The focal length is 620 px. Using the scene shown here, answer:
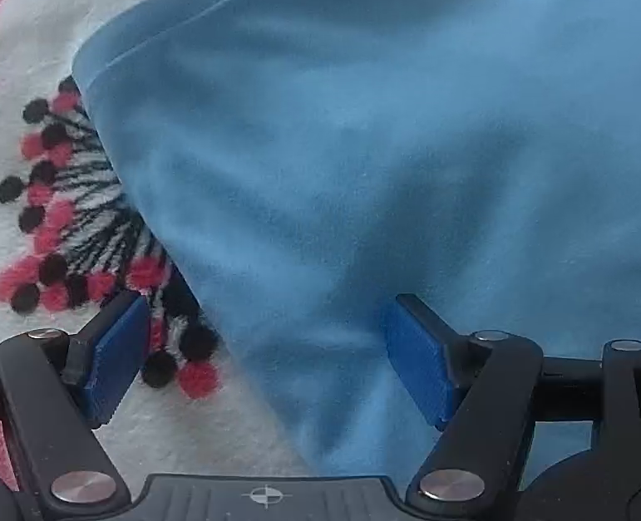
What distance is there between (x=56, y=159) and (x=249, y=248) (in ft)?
0.258

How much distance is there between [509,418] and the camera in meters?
0.083

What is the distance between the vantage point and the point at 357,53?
0.621ft

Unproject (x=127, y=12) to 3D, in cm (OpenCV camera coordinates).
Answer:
(-6.2, -8.0, 18.6)

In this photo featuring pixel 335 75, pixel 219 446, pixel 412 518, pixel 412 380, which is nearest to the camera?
pixel 412 518

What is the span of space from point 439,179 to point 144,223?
8.7 centimetres

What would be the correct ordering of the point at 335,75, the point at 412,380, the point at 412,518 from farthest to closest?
the point at 335,75 → the point at 412,380 → the point at 412,518

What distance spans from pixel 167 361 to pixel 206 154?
0.060m

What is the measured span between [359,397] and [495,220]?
0.198 feet

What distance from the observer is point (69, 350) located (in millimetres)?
108

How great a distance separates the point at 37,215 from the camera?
187 millimetres

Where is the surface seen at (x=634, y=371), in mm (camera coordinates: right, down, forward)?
(51, 20, 93)

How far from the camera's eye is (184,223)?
17.2 centimetres

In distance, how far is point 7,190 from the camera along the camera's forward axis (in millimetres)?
191

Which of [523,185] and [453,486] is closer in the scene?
[453,486]

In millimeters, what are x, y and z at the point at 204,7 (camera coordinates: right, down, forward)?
(-37, -81, 188)

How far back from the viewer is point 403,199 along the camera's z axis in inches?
6.69

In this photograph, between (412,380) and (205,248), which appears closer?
(412,380)

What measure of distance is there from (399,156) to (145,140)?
75 millimetres

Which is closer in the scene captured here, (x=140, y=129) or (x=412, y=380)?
(x=412, y=380)

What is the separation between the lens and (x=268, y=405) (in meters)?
0.163

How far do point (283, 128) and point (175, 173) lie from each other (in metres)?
0.034

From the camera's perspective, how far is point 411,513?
0.221ft
